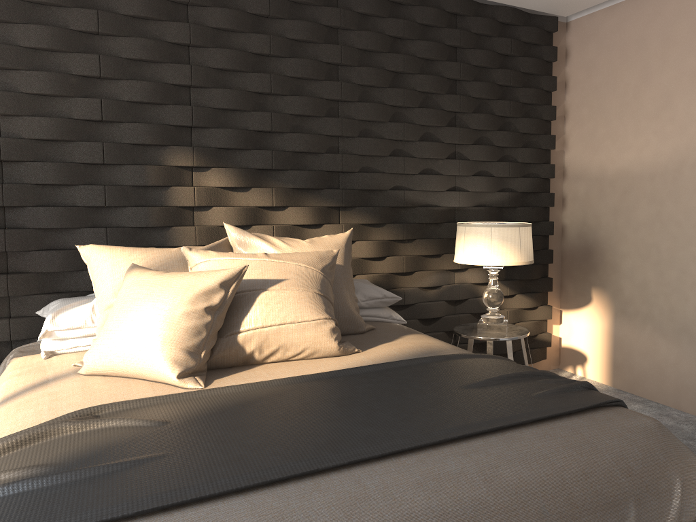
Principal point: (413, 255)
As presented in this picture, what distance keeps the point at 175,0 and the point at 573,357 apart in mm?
3340

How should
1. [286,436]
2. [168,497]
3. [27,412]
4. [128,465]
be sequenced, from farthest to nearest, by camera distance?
[27,412] → [286,436] → [128,465] → [168,497]

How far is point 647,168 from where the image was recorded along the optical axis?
368 cm

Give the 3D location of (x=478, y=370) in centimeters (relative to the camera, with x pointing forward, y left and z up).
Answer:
(209, -23, -40)

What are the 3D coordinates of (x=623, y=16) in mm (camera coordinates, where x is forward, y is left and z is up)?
(3791, -1332, 1512)

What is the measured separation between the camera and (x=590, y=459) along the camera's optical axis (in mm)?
1567

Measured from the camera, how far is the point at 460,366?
212 cm

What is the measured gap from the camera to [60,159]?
8.98 feet

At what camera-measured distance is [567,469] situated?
4.96 ft

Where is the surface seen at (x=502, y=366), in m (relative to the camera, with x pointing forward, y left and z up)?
(2.17, -0.32, -0.41)

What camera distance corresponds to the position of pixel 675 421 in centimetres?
336

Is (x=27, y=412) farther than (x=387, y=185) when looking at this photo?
No

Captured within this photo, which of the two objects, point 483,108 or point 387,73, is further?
point 483,108

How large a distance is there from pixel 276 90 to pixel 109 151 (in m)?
0.88

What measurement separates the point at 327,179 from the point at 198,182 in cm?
69

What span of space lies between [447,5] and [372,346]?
2.28 metres

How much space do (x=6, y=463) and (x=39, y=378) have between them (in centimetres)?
79

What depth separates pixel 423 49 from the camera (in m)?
3.59

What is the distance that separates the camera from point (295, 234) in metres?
3.30

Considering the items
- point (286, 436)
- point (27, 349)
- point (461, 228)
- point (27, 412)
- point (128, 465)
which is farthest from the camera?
point (461, 228)

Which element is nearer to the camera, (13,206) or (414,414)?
(414,414)

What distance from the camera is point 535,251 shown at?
4169 mm

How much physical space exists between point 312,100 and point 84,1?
3.73 ft
